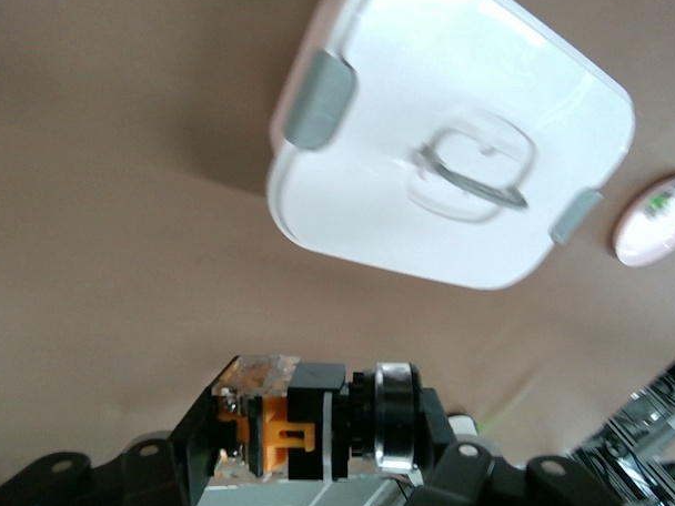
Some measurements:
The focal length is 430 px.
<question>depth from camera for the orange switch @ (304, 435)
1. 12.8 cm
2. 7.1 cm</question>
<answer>1.</answer>
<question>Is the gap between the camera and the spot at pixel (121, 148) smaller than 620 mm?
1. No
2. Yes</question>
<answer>2.</answer>
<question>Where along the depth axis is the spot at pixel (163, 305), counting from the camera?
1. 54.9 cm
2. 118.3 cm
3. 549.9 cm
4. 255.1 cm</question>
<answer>1.</answer>
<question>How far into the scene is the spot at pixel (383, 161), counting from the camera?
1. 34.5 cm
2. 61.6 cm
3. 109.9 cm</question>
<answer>1.</answer>
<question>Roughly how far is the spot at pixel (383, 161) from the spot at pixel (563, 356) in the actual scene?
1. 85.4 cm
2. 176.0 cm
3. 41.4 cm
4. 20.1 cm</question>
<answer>1.</answer>
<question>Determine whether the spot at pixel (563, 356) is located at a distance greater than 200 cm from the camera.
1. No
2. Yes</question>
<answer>1.</answer>
